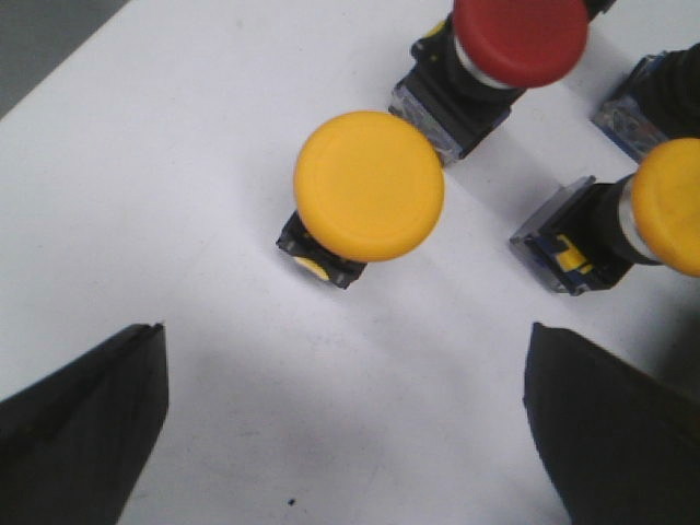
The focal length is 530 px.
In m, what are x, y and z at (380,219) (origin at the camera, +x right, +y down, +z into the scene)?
(0.007, -0.005, 0.130)

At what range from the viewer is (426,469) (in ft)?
0.645

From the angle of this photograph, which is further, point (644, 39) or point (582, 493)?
point (644, 39)

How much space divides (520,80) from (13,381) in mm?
185

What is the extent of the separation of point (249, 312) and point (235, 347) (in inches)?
0.52

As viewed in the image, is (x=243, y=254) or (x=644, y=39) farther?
(x=644, y=39)

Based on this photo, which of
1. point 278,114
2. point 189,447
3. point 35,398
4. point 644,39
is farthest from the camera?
point 644,39

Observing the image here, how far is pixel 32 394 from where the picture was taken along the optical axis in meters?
0.072

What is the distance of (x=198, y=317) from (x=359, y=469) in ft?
0.260

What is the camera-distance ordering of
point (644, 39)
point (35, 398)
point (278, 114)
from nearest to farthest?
point (35, 398)
point (278, 114)
point (644, 39)

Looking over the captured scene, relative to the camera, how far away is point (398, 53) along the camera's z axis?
0.727 feet

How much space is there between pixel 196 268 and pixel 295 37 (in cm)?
9.9

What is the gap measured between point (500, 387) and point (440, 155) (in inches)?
3.63

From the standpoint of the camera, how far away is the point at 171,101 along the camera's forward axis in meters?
0.203

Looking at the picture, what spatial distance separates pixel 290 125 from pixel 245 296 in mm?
69

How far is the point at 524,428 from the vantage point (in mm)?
205

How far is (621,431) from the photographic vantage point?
0.077m

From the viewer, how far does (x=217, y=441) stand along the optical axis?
0.613 feet

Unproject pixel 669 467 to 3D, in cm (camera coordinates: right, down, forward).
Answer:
(4.0, 2.9, 6.7)

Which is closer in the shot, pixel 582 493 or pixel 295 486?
pixel 582 493

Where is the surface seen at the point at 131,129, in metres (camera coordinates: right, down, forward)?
(-0.081, -0.040, 0.199)

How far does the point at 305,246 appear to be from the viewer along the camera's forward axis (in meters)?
0.164

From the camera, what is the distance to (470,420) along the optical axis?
202 millimetres
